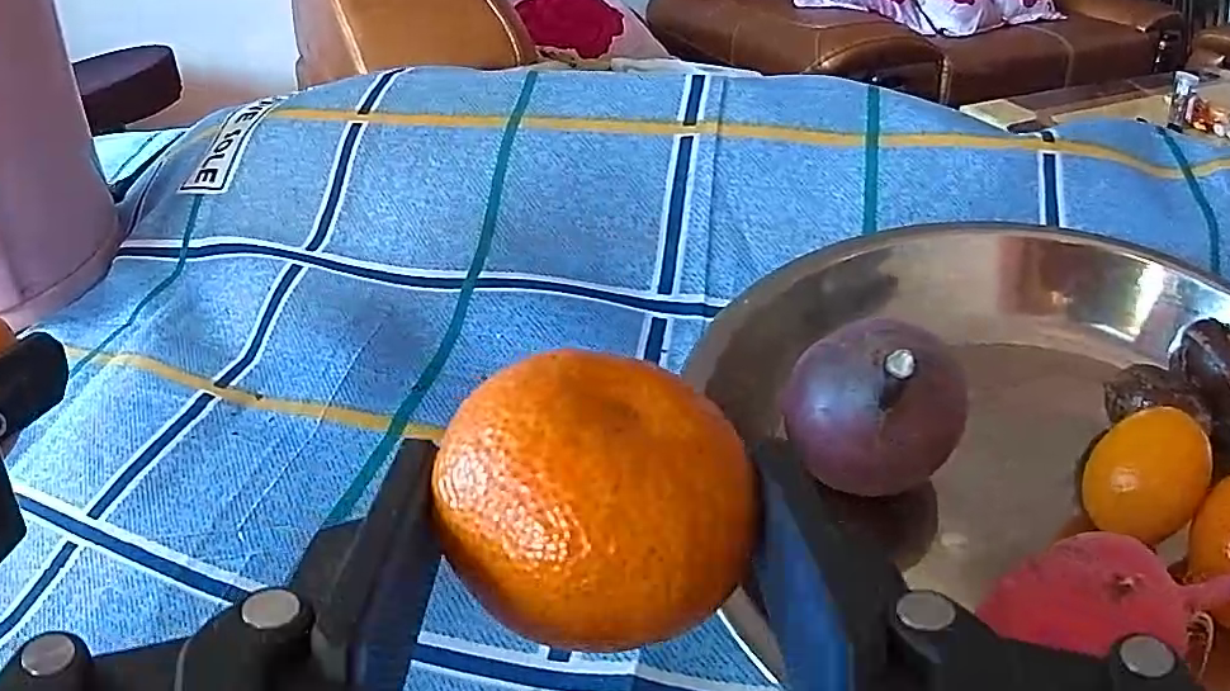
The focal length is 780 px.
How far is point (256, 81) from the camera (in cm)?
224.2
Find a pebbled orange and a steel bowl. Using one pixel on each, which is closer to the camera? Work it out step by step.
Pebbled orange: pixel (592, 492), depth ≈ 9.7 cm
Steel bowl: pixel (1036, 308), depth ≈ 26.0 cm
Compare the depths: 9.7 < 26.0
Closer to the camera: pebbled orange
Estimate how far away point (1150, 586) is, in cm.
11.8
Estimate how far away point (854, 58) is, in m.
1.93
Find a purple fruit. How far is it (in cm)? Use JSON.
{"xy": [874, 401], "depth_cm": 18.6}
